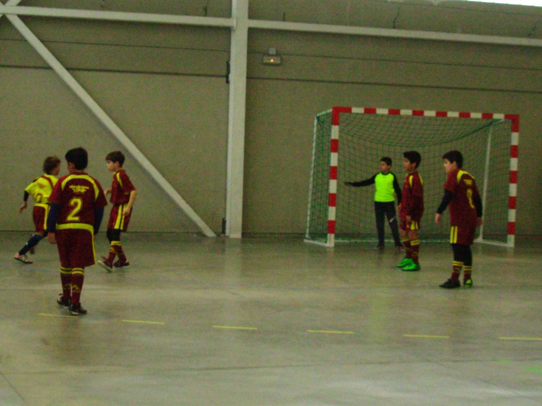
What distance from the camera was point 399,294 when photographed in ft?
30.0

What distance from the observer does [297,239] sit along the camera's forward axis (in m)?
17.1

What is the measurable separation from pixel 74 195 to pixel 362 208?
11.3 m

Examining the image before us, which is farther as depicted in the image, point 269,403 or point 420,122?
point 420,122

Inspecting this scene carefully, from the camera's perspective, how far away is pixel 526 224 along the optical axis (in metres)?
18.8

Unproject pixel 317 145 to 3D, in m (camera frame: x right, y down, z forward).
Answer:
(1.01, -1.25, 17.21)

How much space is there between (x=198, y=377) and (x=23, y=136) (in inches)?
485

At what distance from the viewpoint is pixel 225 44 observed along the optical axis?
17.0 m

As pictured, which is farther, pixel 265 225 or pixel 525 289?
pixel 265 225

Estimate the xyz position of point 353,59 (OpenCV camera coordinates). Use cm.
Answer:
(184, -319, 1756)

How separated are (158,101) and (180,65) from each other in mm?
898

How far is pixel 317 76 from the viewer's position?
57.2ft

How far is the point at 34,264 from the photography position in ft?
36.3

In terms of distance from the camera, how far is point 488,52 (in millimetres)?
18238

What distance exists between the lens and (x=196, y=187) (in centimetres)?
1711

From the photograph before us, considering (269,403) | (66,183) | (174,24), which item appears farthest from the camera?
(174,24)

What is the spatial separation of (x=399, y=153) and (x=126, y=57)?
21.1 feet

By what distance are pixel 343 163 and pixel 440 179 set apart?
2371mm

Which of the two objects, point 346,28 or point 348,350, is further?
point 346,28

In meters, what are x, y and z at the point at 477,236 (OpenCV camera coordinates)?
(4.80, 0.77, 18.39)

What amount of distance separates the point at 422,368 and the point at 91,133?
40.3 ft

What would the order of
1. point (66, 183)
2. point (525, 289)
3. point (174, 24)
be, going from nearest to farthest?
point (66, 183) < point (525, 289) < point (174, 24)

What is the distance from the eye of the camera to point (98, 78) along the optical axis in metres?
16.4
